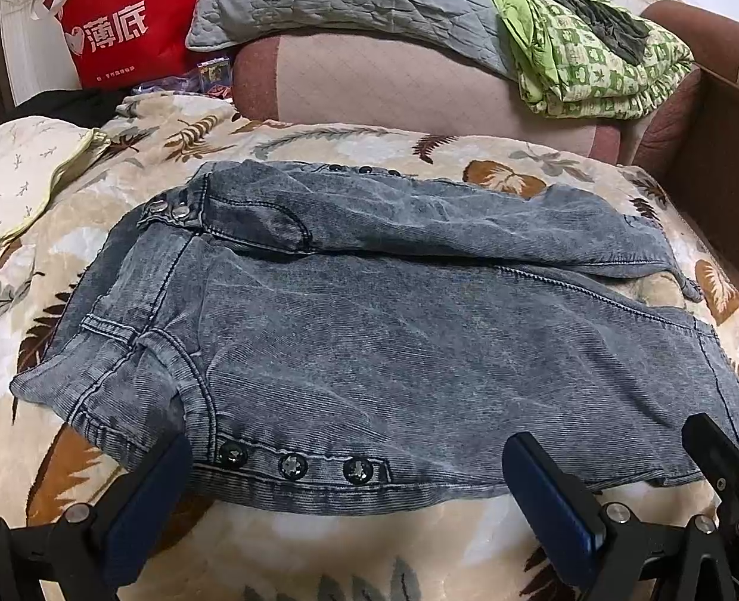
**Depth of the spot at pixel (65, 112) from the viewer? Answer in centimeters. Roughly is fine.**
41 centimeters

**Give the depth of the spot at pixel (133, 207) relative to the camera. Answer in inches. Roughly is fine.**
13 inches

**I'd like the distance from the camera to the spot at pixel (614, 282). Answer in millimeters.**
325 millimeters

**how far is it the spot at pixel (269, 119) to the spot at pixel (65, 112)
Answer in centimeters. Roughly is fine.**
39 centimeters

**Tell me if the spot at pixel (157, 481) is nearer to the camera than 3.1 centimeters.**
nope

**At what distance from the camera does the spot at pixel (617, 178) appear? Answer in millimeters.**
559 millimeters

